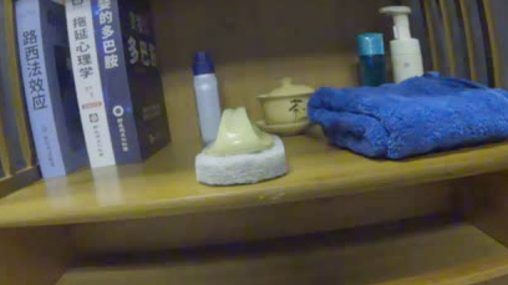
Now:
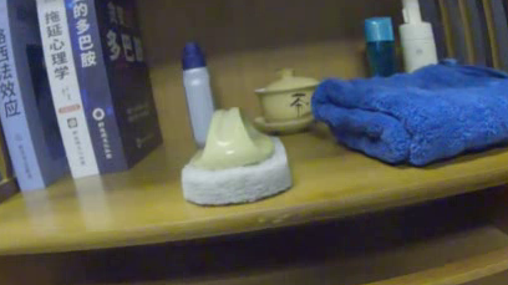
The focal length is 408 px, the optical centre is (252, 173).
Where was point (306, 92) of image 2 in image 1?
[303, 99]
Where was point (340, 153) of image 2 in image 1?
[330, 150]
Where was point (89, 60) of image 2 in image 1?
[111, 62]
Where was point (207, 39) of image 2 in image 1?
[216, 48]
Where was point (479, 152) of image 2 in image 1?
[449, 150]
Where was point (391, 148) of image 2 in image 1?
[371, 144]
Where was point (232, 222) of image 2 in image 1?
[237, 198]
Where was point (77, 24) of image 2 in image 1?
[103, 29]
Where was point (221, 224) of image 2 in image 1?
[228, 200]
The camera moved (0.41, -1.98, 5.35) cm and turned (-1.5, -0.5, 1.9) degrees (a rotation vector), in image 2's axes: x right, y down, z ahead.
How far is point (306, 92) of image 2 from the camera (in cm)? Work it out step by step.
In image 1: (303, 99)
Lens distortion: too large to triangulate
Estimated depth ~ 44.3 cm
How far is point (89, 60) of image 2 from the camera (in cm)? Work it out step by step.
In image 1: (111, 62)
Lens distortion: too large to triangulate
Estimated depth ~ 38.1 cm
